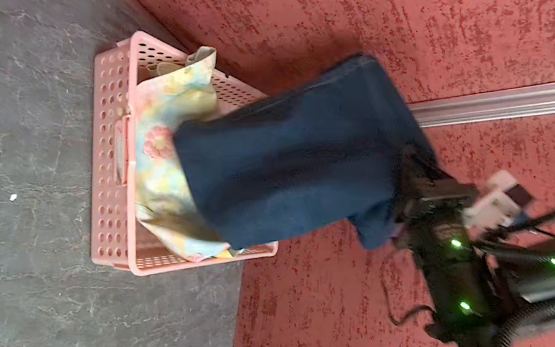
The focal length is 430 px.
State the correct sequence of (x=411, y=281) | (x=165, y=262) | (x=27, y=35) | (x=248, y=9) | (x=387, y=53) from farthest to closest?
(x=411, y=281) > (x=387, y=53) > (x=248, y=9) > (x=165, y=262) > (x=27, y=35)

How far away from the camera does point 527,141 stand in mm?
720

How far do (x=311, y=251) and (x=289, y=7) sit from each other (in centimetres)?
41.9

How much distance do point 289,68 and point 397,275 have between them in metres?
0.375

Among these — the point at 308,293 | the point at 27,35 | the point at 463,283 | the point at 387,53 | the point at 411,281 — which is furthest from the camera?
the point at 308,293

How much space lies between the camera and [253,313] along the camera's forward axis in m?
0.826

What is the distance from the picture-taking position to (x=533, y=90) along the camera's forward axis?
0.714 metres

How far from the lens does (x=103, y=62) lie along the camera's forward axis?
50.7 centimetres

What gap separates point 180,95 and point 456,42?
0.395 meters

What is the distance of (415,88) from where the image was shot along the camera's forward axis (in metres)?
0.749

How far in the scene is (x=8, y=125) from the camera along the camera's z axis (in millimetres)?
421

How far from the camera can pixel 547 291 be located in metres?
0.387

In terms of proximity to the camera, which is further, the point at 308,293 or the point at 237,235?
the point at 308,293

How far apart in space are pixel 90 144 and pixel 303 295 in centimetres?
46.6

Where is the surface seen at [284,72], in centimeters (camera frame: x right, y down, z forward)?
(1.0, -16.0, 74.4)

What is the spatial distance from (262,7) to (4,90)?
336mm

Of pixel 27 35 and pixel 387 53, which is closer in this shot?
pixel 27 35

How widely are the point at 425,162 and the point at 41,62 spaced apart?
44.2 cm

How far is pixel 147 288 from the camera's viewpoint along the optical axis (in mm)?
575

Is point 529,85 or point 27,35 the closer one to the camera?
point 27,35

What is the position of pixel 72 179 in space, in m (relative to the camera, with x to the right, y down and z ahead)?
(-0.236, 0.008, 0.482)

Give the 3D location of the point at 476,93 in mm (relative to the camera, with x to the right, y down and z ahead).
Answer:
(335, -124, 750)

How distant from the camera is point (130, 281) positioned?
550 mm
